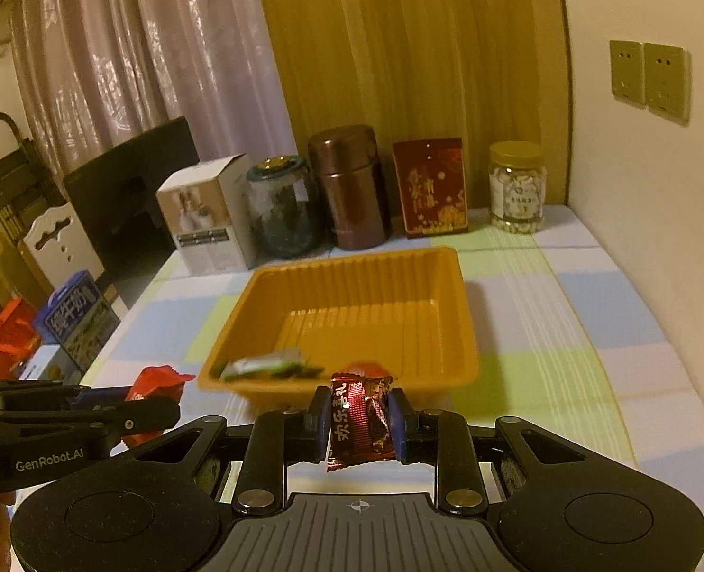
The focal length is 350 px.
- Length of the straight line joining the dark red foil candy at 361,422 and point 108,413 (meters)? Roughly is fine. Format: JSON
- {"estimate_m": 0.11}
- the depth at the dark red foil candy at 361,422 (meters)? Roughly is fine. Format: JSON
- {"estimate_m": 0.12}
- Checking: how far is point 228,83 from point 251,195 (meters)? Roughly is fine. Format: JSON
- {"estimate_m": 1.07}
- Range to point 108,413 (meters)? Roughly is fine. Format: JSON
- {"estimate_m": 0.12}
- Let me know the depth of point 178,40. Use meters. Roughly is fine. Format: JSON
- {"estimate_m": 1.14}
